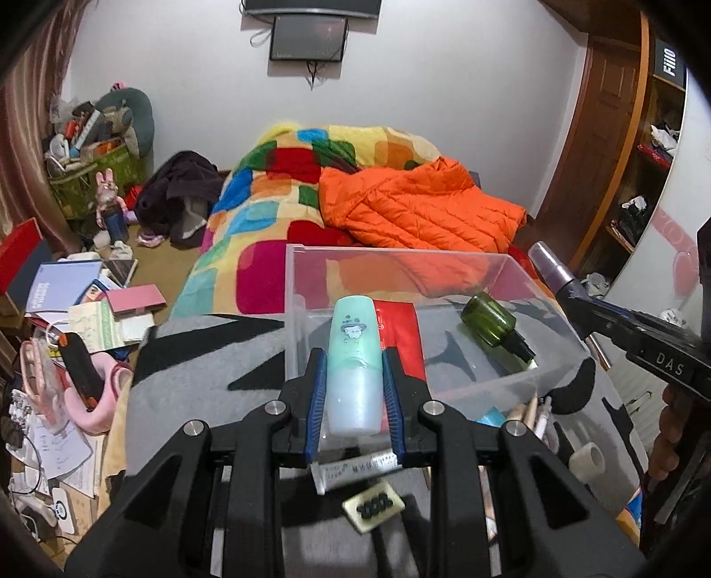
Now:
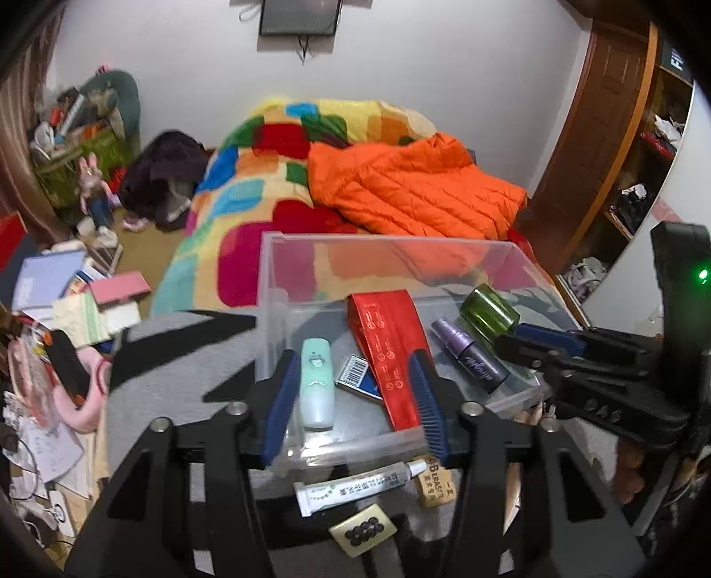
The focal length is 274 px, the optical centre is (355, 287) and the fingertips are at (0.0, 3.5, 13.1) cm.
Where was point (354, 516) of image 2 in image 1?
[365, 491]
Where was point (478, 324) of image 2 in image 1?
[478, 328]
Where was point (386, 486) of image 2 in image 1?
[394, 465]
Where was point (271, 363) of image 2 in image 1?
[298, 359]
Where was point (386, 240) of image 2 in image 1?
[395, 254]
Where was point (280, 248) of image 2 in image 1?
[300, 258]
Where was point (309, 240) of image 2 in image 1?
[328, 251]
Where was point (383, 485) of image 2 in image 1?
[392, 464]
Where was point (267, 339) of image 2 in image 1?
[294, 337]
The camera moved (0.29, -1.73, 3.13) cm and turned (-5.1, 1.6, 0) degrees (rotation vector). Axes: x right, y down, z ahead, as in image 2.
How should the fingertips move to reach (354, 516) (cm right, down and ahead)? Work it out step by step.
Match in image 1: (365, 491)
Lens distortion: too large to triangulate
Depth ~ 11.9 cm
Right of the camera ~ -0.1 cm
Down from the camera ~ 13.5 cm
From the fingertips = (right, down, depth) - fingertips = (-0.1, 13.5, 11.9) - (0.0, 3.5, 13.1) = (-0.1, 10.0, -1.2) cm
Would the fingertips close on that exact spot? no
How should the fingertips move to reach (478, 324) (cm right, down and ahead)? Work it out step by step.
Match in image 1: (478, 328)
Lens distortion: small
With the camera's turn undone = (478, 328) rotated by (5.1, -1.6, 0) degrees = (468, 303)
Parallax in y = 303 - 324 = -21 px
Pixels from centre = 303 - 287 = 16 px
Depth = (focal length * move down - pixels from centre * move ahead) / parallax = (274 * (-1.73) - 16 * 3.13) / (-21) = (-474.02 - 50.08) / (-21) = -524.1 / (-21) = 25.0 cm
Right of the camera ~ 12.1 cm
Down from the camera ~ 3.7 cm
From the fingertips = (right, down, depth) - fingertips = (12.1, 3.7, 25.0) - (0.0, 3.5, 13.1) = (12.1, 0.2, 11.9) cm
Would the fingertips close on that exact spot? no
